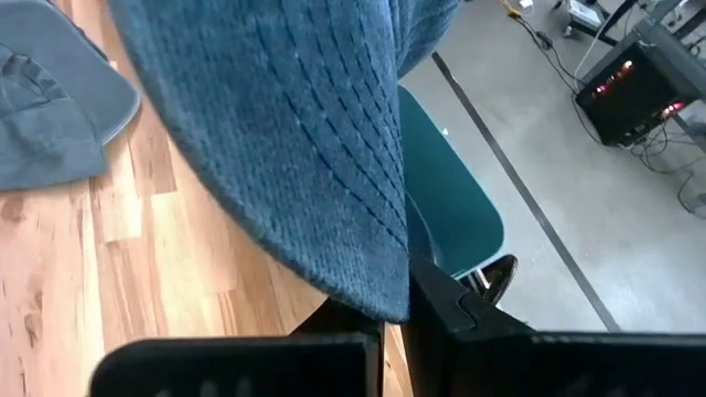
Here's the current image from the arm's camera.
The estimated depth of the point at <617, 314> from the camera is 1673 mm.
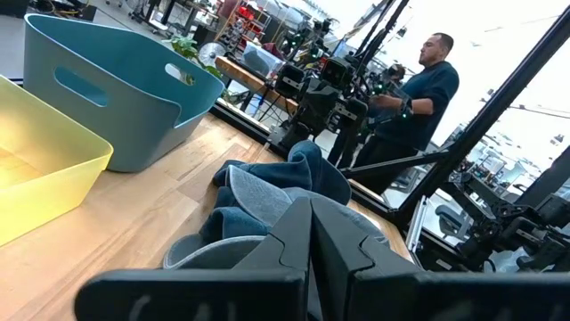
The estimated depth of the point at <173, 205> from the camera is 342 mm.
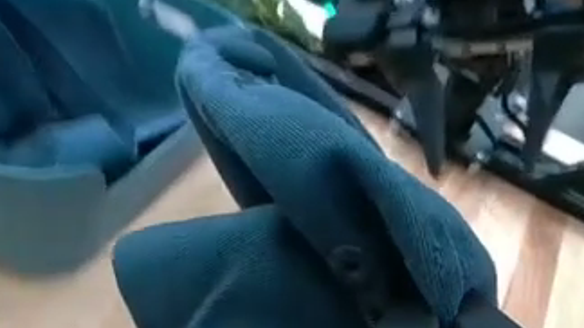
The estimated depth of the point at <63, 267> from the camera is 450 mm.
